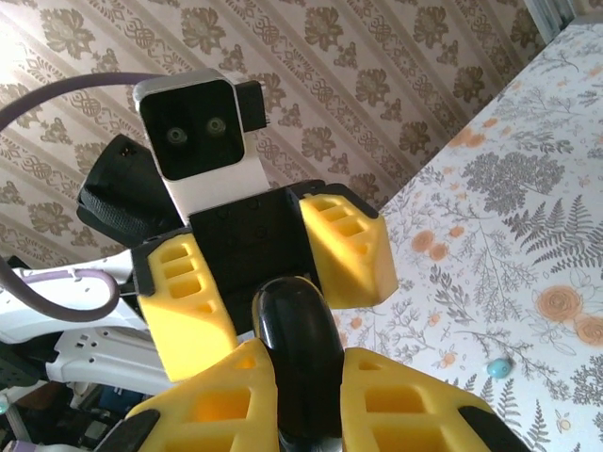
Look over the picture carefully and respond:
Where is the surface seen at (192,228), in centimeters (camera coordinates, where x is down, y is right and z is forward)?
(0.1, -5.4, 17.9)

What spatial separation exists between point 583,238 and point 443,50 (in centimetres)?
43.5

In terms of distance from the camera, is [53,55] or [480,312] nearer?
[480,312]

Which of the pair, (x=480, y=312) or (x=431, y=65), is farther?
(x=431, y=65)

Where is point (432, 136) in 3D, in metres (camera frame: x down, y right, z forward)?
(-0.181, 0.260, 0.740)

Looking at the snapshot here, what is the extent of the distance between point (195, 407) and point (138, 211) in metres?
0.22

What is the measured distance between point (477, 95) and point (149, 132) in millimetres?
730

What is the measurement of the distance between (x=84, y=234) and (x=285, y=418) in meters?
0.72

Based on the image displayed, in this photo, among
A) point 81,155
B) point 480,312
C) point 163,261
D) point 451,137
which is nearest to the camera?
point 163,261

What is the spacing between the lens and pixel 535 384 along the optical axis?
34.9 cm

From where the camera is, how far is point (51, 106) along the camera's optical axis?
0.58 m

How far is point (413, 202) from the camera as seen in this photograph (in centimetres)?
64.1

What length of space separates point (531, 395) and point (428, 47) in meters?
0.58

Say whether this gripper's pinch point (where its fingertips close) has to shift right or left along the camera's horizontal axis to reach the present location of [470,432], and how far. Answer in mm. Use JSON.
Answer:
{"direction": "right", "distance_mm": 24}

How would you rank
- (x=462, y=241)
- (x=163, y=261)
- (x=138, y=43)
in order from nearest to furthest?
(x=163, y=261)
(x=462, y=241)
(x=138, y=43)

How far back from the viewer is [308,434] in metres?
0.08

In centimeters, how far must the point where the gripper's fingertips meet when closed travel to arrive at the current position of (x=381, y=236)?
6.5

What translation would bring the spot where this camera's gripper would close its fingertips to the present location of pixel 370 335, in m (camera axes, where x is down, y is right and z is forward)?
(0.124, 0.096, 0.441)

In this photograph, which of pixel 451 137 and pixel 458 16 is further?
pixel 451 137

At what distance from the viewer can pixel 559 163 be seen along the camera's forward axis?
475 millimetres

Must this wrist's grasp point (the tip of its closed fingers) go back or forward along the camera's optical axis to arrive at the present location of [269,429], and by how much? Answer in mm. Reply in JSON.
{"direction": "back", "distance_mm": 35}

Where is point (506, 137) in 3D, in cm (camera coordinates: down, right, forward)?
(-13.7, 31.6, 57.0)

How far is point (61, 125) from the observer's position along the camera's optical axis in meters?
0.59

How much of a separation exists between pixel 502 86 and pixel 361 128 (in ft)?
0.98

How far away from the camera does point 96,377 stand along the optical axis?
41.7 centimetres

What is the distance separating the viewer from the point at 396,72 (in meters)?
0.67

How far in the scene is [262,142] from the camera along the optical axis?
0.68m
